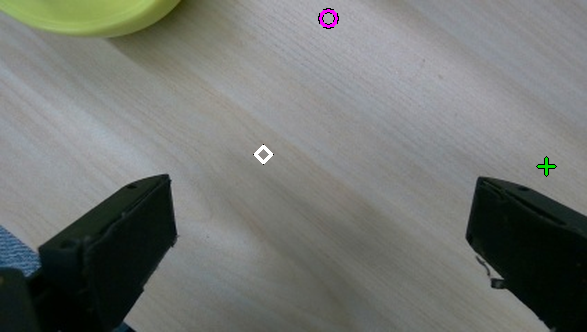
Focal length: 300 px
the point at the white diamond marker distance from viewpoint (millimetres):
132
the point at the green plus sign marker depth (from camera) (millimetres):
128
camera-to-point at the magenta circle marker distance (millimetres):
132
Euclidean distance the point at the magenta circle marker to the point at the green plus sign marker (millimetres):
113
